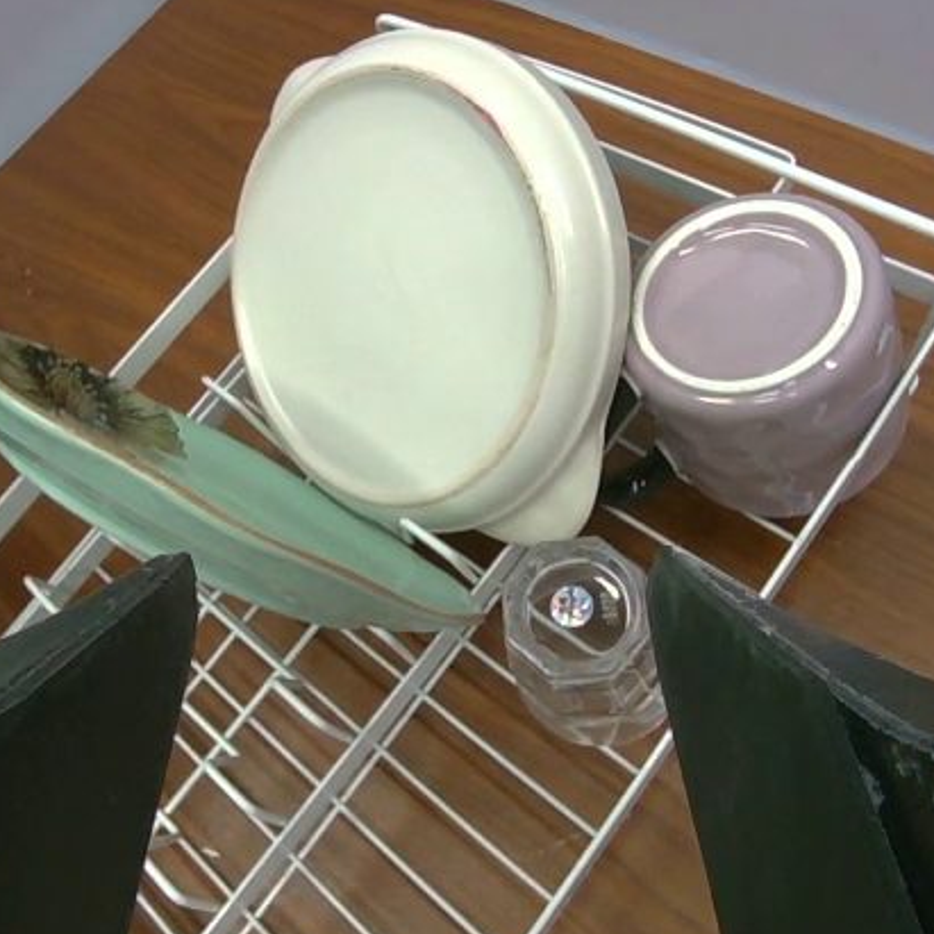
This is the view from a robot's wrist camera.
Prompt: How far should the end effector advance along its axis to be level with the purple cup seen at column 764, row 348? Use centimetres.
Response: 11.9 cm.

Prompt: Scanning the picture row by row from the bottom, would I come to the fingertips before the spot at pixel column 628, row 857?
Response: No.

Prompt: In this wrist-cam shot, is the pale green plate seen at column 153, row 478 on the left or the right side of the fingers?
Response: Left.

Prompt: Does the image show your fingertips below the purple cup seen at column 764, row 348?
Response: Yes.

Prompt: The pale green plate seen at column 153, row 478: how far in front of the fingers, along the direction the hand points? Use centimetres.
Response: 4.5 cm.

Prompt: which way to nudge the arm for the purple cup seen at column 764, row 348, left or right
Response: Right.

